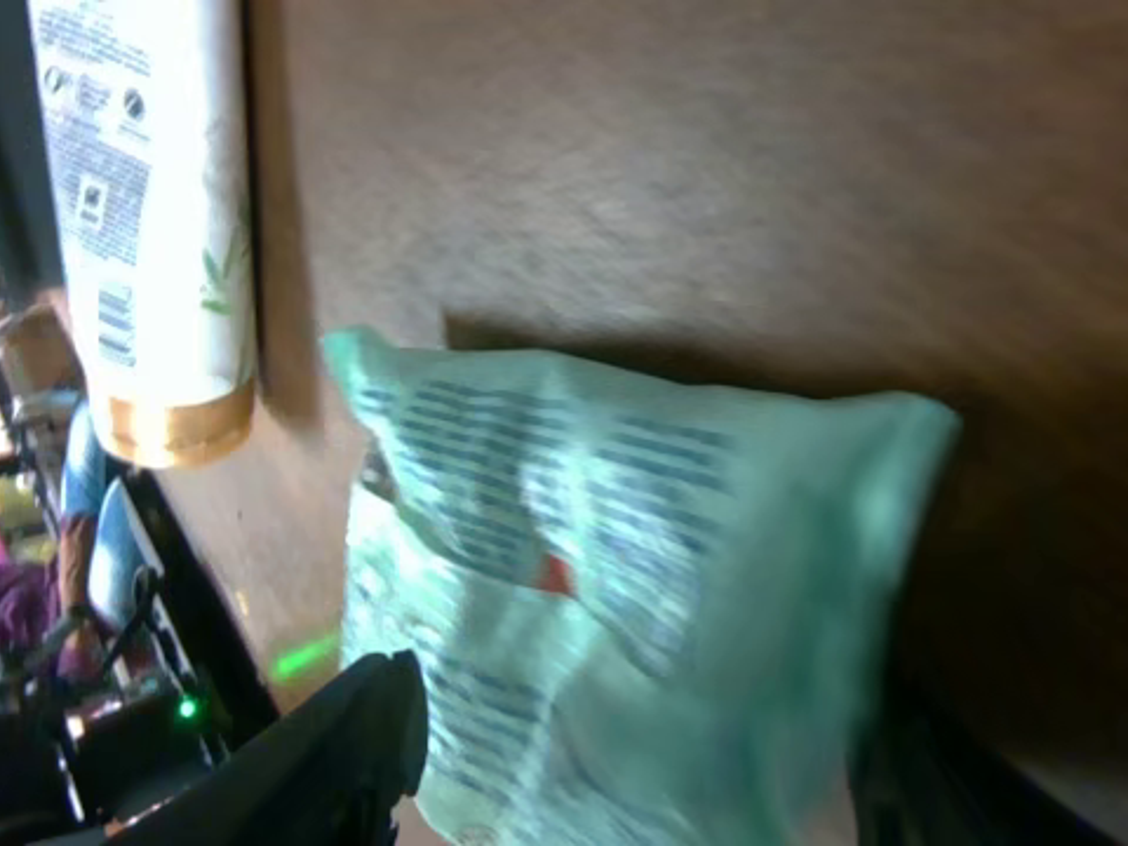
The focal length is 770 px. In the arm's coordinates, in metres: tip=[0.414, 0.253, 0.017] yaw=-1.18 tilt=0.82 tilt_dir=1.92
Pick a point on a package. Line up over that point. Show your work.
Package: at (633, 532)
Going straight down, the gripper lands at: (616, 700)
Gap right in the picture ≈ 0.003 m
Gap up in the picture ≈ 0.026 m
Picture right, in the arm's axes = (cos(yaw), sin(yaw)) = (cos(-1.18), sin(-1.18)) = (0.381, -0.925)
Picture up, in the arm's axes = (-sin(yaw), cos(yaw)) = (0.925, 0.381)
Move = gap right × picture right + gap up × picture up = 0.003 × (0.381, -0.925) + 0.026 × (0.925, 0.381) = (0.025, 0.007) m
Target = tip + move = (0.414, 0.253) + (0.025, 0.007) = (0.439, 0.260) m
Distance to move = √(0.025² + 0.007²) = 0.026 m
Already lined up (within 0.02 m)? 0.026 ≥ 0.02, so no
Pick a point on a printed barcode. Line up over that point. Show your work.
Printed barcode: at (116, 294)
Going straight down, the gripper lands at: (616, 700)
Gap right in the picture ≈ -0.193 m
Gap up in the picture ≈ 0.020 m
Picture right, in the arm's axes = (cos(yaw), sin(yaw)) = (cos(-1.18), sin(-1.18)) = (0.381, -0.925)
Picture up, in the arm's axes = (-sin(yaw), cos(yaw)) = (0.925, 0.381)
Move = gap right × picture right + gap up × picture up = -0.193 × (0.381, -0.925) + 0.020 × (0.925, 0.381) = (-0.055, 0.186) m
Target = tip + move = (0.414, 0.253) + (-0.055, 0.186) = (0.359, 0.439) m
Distance to move = √((-0.055)² + 0.186²) = 0.194 m
Already lined up (within 0.02 m)? 0.194 ≥ 0.02, so no
